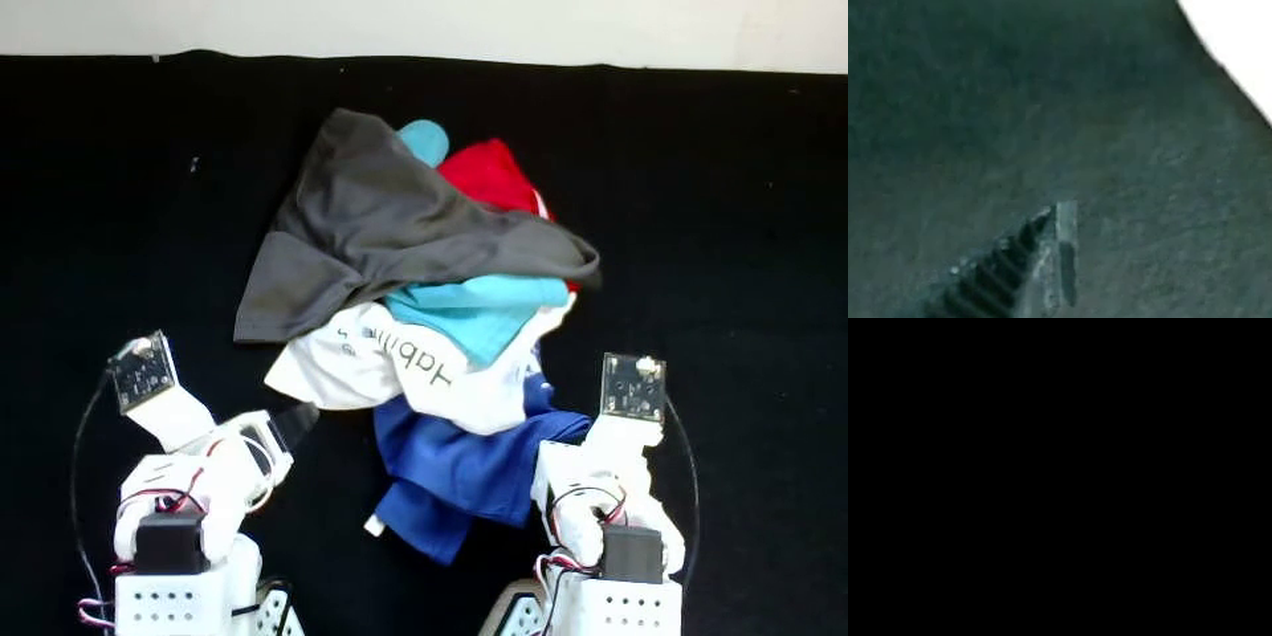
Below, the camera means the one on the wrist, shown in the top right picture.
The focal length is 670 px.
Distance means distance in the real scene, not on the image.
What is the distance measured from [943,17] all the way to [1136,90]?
0.198ft

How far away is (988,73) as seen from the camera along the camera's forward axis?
195 millimetres

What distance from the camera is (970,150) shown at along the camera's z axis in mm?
192

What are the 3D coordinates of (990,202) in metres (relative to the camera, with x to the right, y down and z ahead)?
(-0.019, 0.012, 0.188)

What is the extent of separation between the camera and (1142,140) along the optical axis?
0.613ft

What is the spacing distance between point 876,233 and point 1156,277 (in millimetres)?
77

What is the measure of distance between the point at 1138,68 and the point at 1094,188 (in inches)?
1.43

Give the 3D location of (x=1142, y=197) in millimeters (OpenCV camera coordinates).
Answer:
(23, 11, 187)

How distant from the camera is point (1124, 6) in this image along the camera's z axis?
0.19 m

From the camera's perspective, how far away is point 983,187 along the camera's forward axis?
0.621 feet

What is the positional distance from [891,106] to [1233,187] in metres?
0.10

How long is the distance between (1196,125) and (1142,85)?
19 millimetres

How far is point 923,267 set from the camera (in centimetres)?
18.7

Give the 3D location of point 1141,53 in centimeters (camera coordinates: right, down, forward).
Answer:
(2.3, -3.0, 19.0)

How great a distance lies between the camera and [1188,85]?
0.613 feet

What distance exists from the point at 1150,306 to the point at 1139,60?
0.07 m

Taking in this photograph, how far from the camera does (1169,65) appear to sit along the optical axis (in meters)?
0.19

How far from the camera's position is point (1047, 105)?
0.627 feet
